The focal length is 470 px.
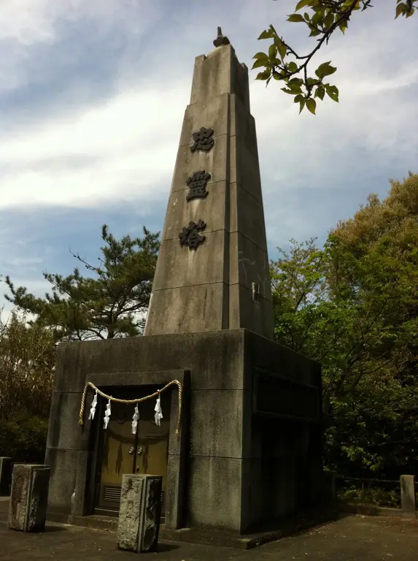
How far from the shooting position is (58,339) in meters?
21.1

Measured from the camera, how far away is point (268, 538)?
22.4 feet

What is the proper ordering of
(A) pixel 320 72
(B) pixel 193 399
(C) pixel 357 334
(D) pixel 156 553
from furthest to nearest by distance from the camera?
(C) pixel 357 334, (B) pixel 193 399, (D) pixel 156 553, (A) pixel 320 72

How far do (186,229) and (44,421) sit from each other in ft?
28.9

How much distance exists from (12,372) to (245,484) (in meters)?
11.5

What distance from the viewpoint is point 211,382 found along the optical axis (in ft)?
25.0

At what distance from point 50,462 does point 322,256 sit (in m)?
10.3

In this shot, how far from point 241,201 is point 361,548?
6.24 meters

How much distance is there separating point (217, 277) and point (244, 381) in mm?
2223

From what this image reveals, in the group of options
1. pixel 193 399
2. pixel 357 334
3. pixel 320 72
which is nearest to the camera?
pixel 320 72

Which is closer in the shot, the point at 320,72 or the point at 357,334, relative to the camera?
the point at 320,72

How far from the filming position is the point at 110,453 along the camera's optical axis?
8242mm

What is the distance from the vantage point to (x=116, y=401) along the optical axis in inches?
323

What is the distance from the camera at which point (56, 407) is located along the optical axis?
8867 mm

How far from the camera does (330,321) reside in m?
13.3

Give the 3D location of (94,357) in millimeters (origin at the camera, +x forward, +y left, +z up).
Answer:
(8852, 2139, -1438)

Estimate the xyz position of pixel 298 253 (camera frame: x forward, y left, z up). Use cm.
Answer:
(1841, -349, 103)

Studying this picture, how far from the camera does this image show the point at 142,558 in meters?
5.70

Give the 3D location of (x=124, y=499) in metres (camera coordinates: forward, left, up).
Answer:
(6.26, 1.12, -2.89)

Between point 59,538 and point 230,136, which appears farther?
point 230,136

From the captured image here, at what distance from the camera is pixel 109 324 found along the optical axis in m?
22.4

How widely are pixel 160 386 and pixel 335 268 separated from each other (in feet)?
32.1

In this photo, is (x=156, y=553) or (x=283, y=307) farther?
(x=283, y=307)
